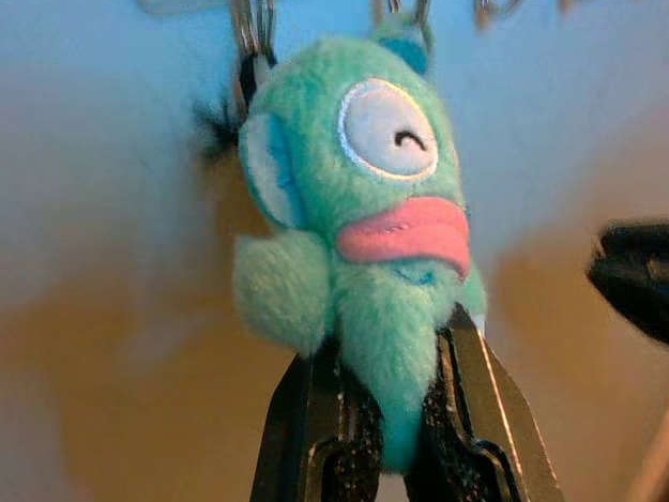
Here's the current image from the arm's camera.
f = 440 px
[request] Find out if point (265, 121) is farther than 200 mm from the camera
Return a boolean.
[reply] False
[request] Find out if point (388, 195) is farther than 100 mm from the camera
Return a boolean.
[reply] False
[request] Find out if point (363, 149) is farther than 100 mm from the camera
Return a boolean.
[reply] False
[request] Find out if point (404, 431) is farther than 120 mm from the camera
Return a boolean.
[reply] False
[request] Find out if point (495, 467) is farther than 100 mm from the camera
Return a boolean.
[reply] False
